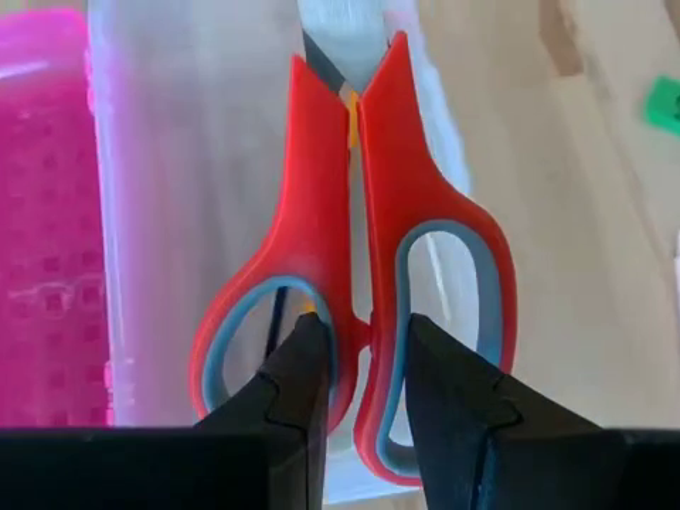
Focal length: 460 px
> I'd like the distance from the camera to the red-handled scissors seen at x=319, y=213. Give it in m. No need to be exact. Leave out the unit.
0.09
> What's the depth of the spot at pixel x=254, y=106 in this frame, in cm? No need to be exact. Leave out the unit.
20
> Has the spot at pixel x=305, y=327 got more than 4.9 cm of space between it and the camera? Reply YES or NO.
YES.
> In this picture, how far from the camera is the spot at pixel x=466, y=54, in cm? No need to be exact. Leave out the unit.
20
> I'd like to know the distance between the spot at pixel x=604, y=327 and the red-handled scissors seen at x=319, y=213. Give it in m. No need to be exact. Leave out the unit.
0.14
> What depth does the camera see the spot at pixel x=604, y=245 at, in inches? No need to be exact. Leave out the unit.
7
